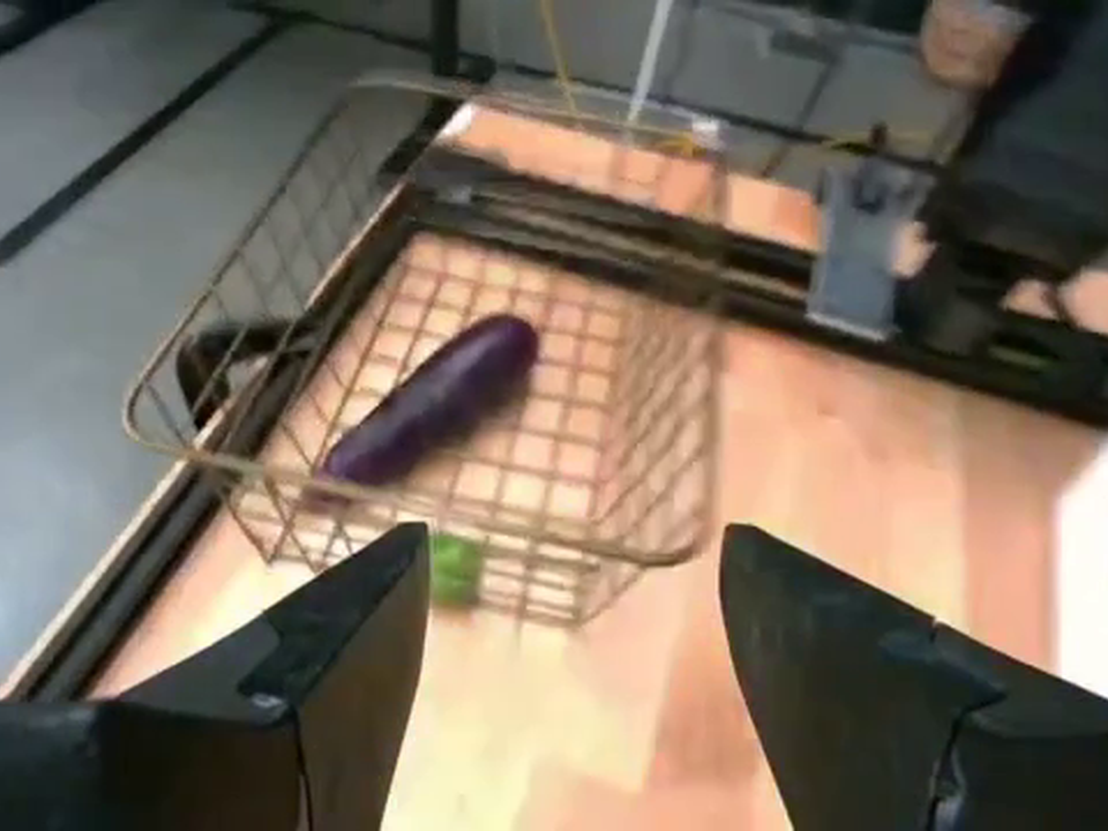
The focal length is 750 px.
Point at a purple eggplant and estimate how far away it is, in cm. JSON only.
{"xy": [432, 398], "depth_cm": 40.2}
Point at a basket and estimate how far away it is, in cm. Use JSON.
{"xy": [460, 347], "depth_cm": 41.6}
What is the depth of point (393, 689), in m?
0.079
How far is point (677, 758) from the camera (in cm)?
32.9
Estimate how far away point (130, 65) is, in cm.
219.3
